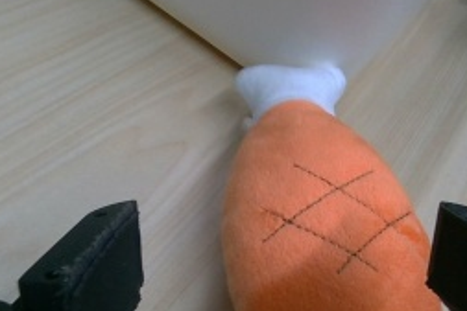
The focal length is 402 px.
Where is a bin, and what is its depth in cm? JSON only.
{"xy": [285, 15], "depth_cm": 19.0}
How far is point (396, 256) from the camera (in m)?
0.13
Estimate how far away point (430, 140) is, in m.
0.25
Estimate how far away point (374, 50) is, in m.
0.21
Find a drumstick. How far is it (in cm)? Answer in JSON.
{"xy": [331, 284], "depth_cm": 12.7}
